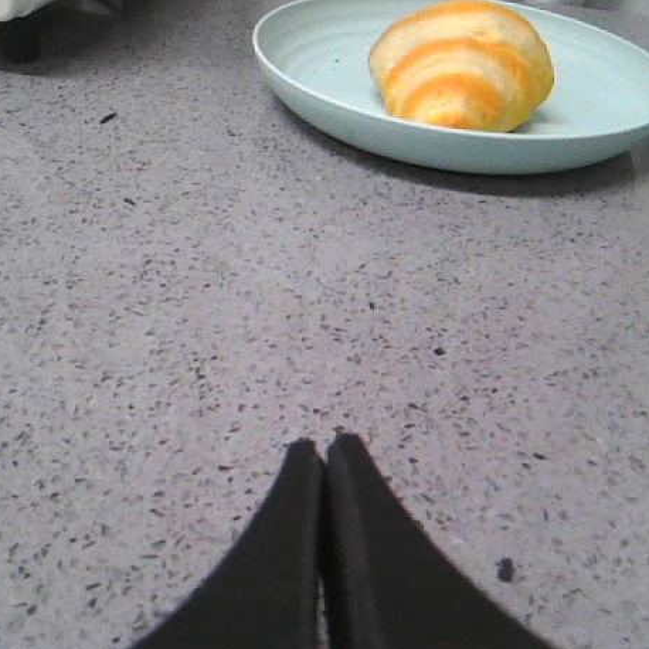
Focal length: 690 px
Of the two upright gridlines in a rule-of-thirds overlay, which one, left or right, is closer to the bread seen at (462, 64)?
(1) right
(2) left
1
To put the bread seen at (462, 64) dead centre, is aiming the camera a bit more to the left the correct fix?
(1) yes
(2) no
2
